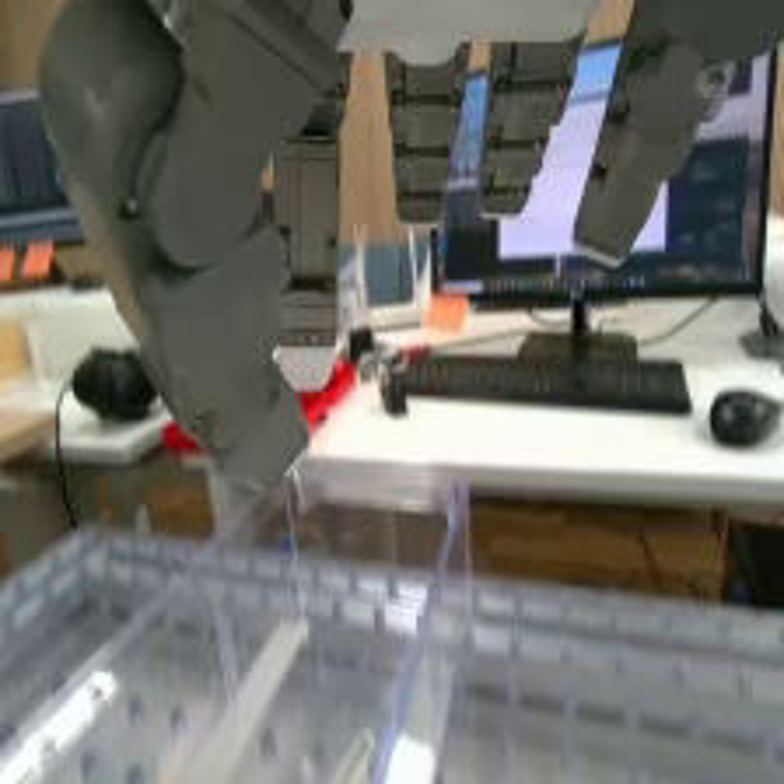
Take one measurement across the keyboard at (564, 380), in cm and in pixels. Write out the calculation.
Real size ≈ 42.4 cm
Edge pixels: (407, 369), (687, 389)
Size in pixels = √((687 − 407)² + (389 − 369)²) = 281 px
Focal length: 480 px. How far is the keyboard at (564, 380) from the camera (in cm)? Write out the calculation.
Depth = focal length × real size ÷ size in pixels = 480 × 42.4 ÷ 281 = 72.4 cm
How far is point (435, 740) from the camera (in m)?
0.190
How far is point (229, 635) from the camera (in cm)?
22.9
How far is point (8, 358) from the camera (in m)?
1.173
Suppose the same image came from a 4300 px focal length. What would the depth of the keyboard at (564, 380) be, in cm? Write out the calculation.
Depth = focal length × real size ÷ size in pixels = 4300 × 42.4 ÷ 281 = 648.8 cm
